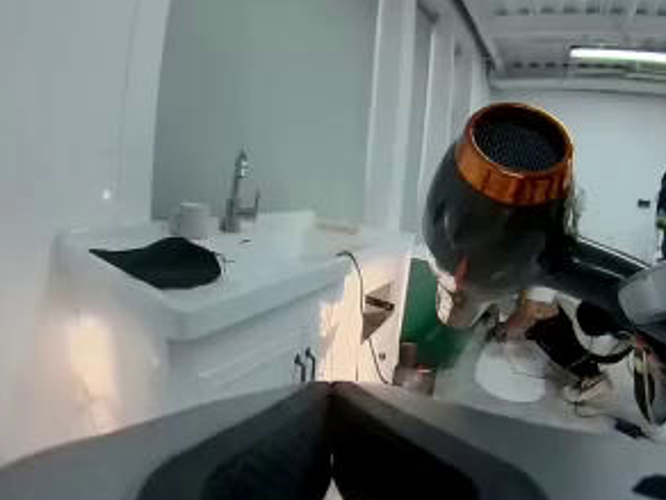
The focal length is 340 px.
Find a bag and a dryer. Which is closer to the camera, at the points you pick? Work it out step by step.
Bag: at (160, 263), depth ~ 60.7 cm
Dryer: at (507, 188), depth ~ 16.0 cm
Compare the depths: 16.0 < 60.7
Closer to the camera: dryer
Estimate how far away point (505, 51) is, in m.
3.995
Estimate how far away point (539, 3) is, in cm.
278.8
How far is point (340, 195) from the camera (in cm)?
194.8
